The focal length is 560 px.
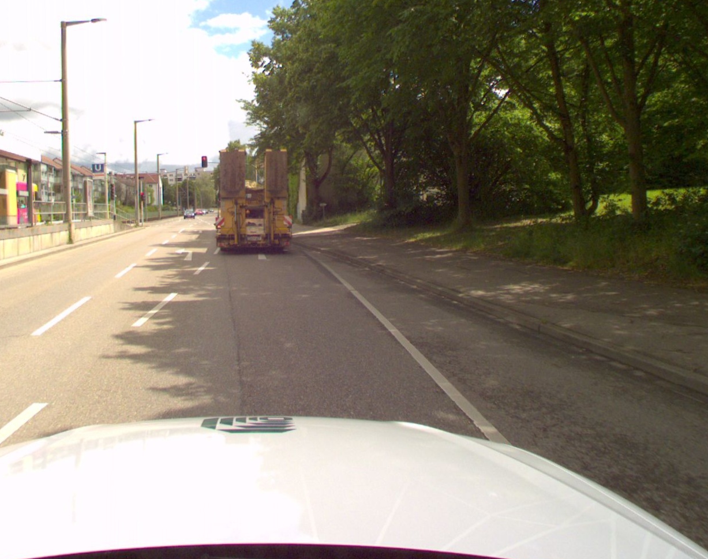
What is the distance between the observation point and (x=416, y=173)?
27.7 metres

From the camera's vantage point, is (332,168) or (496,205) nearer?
(496,205)

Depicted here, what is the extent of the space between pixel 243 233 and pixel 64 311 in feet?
33.7

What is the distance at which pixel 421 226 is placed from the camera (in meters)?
26.0

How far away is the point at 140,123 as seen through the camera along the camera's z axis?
1857 inches

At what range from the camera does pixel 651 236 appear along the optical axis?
1142 centimetres

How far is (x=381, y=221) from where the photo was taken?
26817mm

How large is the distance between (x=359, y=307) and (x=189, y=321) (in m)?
2.70

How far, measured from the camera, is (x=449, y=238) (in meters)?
19.2

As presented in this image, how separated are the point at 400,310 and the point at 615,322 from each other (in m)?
2.70

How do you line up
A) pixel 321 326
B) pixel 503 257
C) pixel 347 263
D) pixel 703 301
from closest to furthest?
pixel 321 326, pixel 703 301, pixel 503 257, pixel 347 263

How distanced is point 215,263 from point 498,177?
16.9 meters

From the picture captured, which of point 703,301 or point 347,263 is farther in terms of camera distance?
point 347,263

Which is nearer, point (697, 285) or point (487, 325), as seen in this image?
point (487, 325)

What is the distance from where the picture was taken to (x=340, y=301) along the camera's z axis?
30.9 feet

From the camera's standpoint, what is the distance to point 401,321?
26.1 ft

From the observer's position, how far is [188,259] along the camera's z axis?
1691 cm

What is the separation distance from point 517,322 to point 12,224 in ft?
49.2

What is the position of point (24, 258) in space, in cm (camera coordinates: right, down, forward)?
(-997, -54, 1544)

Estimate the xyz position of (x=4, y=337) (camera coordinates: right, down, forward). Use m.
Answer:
(-4.27, 0.74, 6.29)

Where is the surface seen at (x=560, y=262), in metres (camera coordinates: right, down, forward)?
(4.01, -0.42, 12.45)

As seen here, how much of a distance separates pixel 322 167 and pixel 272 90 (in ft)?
48.4

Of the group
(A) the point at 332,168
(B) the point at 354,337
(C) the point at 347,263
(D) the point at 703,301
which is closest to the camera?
(B) the point at 354,337
